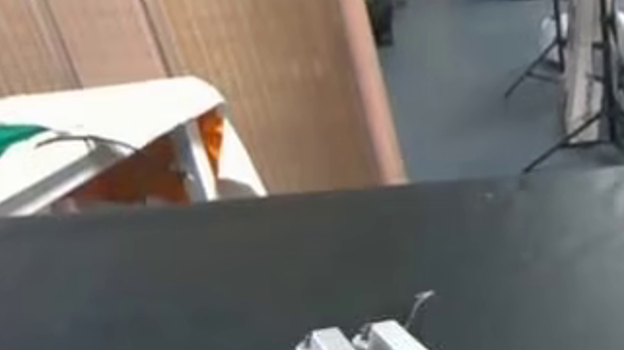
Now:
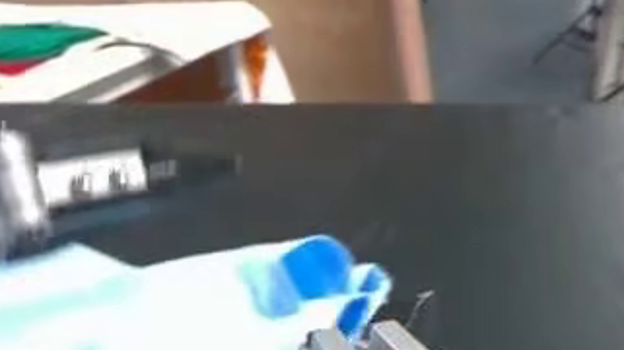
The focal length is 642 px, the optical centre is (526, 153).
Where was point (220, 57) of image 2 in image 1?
[173, 136]
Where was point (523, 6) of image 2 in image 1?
[490, 41]
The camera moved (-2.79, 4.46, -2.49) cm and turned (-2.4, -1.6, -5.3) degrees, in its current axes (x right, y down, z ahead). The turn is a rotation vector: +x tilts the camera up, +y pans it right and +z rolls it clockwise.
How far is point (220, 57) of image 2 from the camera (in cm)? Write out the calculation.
Same point in image 1: (173, 136)
Lens distortion: small
Corrected for the turn = (173, 136) rotated by (2.4, 1.6, 5.3) degrees = (199, 78)
Shift in x = 199 - 220 = -21 px
Pixels from centre = 199 - 526 = -327 px
Depth = (focal length × move right - pixels from centre × move ahead) / shift = (642 × (-2.79) - (-327) × (-2.49)) / (-21) = (-1791.18 - 814.23) / (-21) = -2605.41 / (-21) = 124.1 cm
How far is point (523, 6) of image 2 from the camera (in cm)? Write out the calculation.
Same point in image 1: (490, 41)
Lens distortion: small
Corrected for the turn = (490, 41) rotated by (2.4, 1.6, 5.3) degrees = (520, 11)
Shift in y = 11 - 6 = 5 px, too small to triangulate
Estimated depth ≈ 475.0 cm
